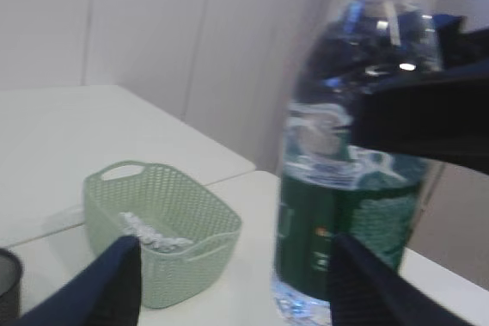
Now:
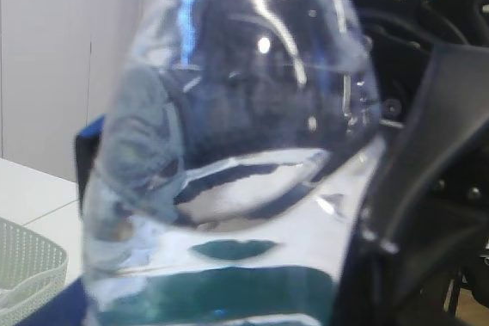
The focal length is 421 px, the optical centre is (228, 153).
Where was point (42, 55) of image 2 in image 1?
[228, 35]
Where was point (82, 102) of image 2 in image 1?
[253, 82]
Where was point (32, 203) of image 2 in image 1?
[207, 169]
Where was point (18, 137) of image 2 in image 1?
[196, 107]
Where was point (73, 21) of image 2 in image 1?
[260, 5]
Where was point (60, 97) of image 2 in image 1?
[236, 75]
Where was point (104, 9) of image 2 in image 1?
out of view
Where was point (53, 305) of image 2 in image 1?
on the gripper
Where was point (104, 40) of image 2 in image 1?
[283, 25]
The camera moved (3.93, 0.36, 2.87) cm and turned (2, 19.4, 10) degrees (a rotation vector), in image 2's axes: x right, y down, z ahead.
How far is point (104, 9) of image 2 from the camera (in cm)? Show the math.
Same point in image 1: out of view, so can't triangulate
Estimated depth ≈ 149.3 cm
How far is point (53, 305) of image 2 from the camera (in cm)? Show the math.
Same point in image 1: it moves with the camera, so can't triangulate
Estimated depth ≈ 8.3 cm
